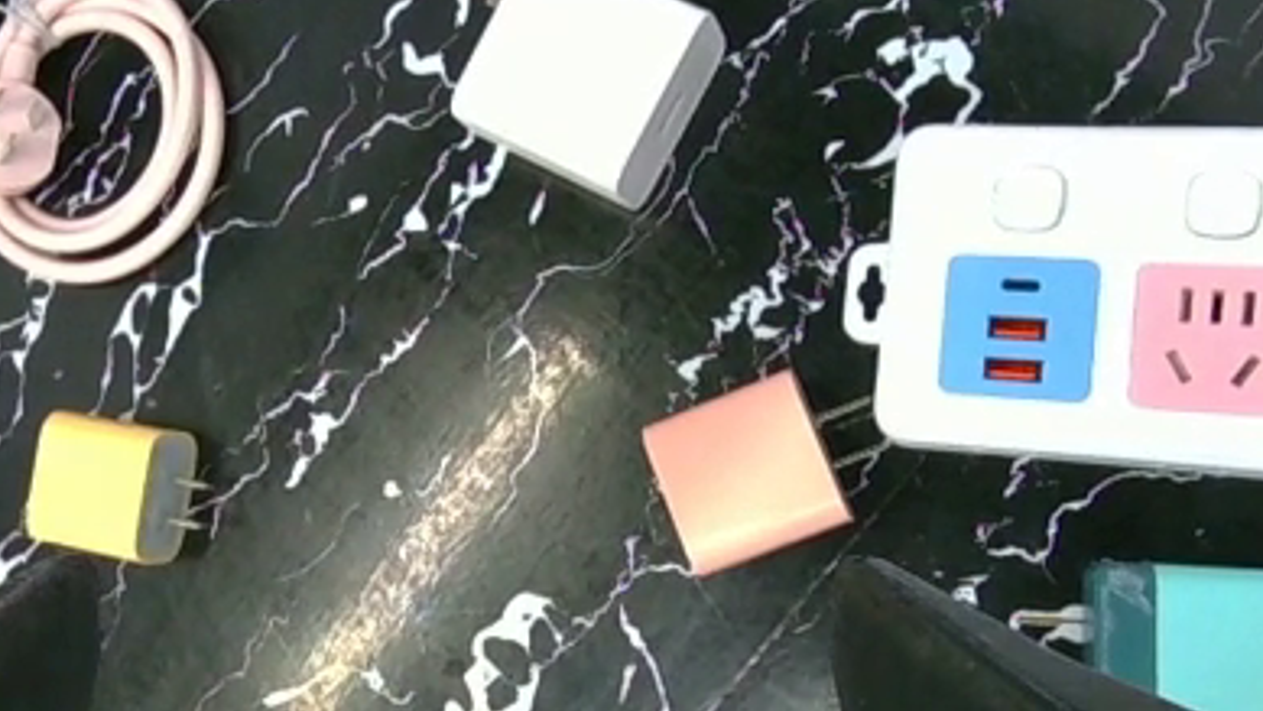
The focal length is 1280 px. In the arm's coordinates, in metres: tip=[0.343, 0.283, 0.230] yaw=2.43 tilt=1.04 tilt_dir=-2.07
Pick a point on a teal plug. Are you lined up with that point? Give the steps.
Teal plug: pixel (1219, 641)
Where the gripper would land if lowered straight down: (744, 592)
Gap right in the picture ~ 0.110 m
Gap up in the picture ~ -0.013 m
Picture right, in the arm's axes = (cos(yaw), sin(yaw)) = (cos(2.43), sin(2.43)) = (-0.757, 0.653)
Picture up, in the arm's axes = (-sin(yaw), cos(yaw)) = (-0.653, -0.757)
Move = gap right * picture right + gap up * picture up = 0.110 * (-0.757, 0.653) + (-0.013) * (-0.653, -0.757) = (-0.075, 0.082) m
New position = tip + move = (0.343, 0.283) + (-0.075, 0.082) = (0.268, 0.365) m
Length of the move = sqrt((-0.075)**2 + 0.082**2) = 0.111 m
Lined up (within 0.02 m)? 0.111 >= 0.02, so no
